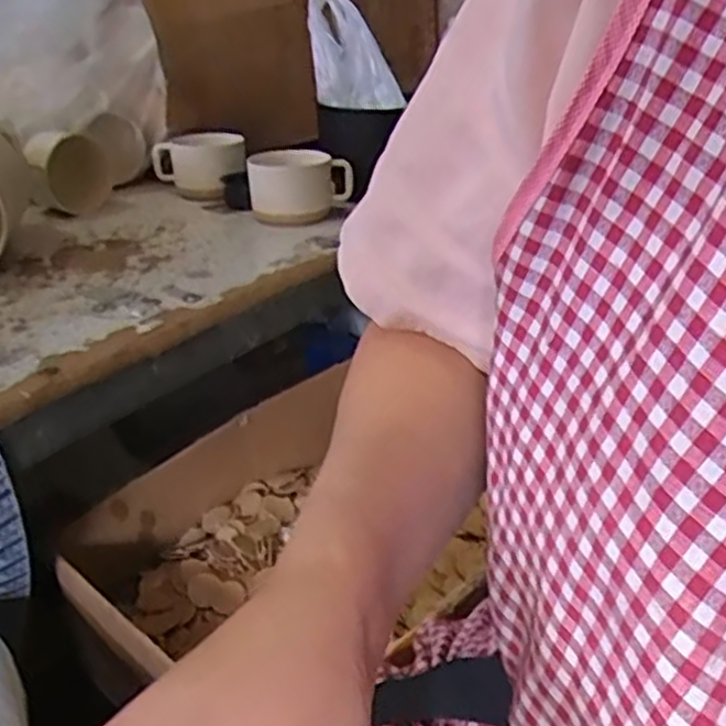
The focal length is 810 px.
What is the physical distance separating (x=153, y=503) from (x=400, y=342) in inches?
17.37

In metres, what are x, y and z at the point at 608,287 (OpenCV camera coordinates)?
(0.071, -0.022, 0.234)

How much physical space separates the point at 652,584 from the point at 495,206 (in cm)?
15.8

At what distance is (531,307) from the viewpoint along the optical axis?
10.42 inches

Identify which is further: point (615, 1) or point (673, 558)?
point (615, 1)

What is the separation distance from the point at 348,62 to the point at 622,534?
0.822 metres

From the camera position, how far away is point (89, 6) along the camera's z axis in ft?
3.251

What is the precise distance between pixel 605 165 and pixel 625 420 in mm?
78

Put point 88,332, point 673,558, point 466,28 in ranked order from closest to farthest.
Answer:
1. point 673,558
2. point 466,28
3. point 88,332

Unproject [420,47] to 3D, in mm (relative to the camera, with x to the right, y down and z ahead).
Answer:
(88, -480, 1247)

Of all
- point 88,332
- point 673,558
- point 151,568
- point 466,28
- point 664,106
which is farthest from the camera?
point 151,568

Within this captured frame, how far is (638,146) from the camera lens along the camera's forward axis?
0.746 ft

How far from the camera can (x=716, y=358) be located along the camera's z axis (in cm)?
19.3

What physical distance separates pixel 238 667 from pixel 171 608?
0.516 m

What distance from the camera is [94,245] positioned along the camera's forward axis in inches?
33.03

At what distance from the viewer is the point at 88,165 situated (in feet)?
3.148

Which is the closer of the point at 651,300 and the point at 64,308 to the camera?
the point at 651,300

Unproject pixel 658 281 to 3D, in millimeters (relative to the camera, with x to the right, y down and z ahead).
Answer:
(79, -22, 218)

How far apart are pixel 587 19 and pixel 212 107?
0.857 metres

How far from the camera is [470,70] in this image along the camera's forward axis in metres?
0.312

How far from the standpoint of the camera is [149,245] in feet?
2.720

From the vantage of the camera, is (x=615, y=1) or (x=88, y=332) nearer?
(x=615, y=1)

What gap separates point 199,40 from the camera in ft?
3.262
